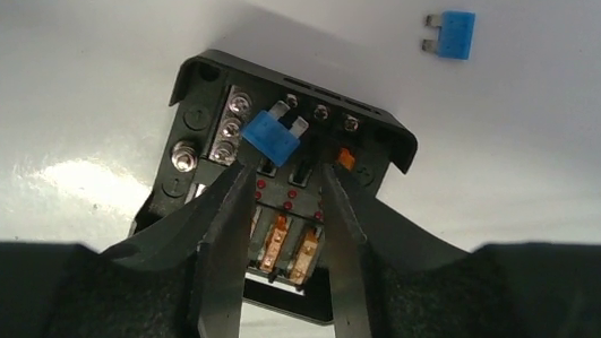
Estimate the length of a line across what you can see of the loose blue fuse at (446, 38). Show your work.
True span ≈ 1.9 cm
Opposite edges: (444, 58), (451, 10)
Span in the image = √((451 − 444)² + (58 − 10)²) = 49 px
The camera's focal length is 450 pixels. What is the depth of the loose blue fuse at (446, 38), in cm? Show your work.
Depth = focal length × true span ÷ span in the image = 450 × 1.9 ÷ 49 = 17.4 cm
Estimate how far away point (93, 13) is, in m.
0.176
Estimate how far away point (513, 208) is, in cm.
20.1
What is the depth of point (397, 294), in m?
0.049
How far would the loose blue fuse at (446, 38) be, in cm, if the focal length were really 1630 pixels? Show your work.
Depth = focal length × true span ÷ span in the image = 1630 × 1.9 ÷ 49 = 63.2 cm
